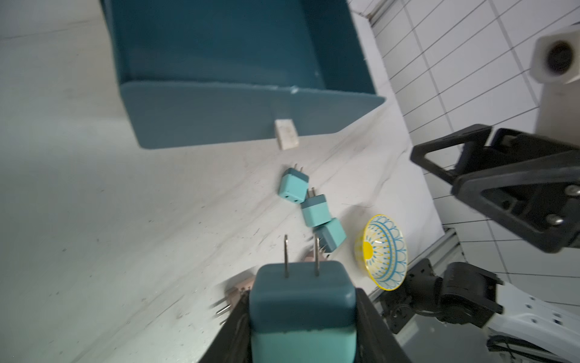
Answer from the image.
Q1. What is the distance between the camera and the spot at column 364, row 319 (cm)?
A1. 7.3

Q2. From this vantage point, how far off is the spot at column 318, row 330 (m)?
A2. 0.075

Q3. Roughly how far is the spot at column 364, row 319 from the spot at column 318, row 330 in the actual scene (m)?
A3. 0.017

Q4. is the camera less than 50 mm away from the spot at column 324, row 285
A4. No

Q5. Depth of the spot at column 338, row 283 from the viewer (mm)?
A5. 79

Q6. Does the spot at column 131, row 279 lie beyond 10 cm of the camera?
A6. Yes

